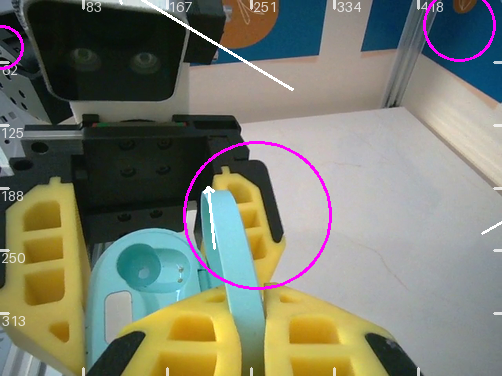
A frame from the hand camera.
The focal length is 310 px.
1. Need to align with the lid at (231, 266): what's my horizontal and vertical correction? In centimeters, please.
0.6 to the left, 2.2 up
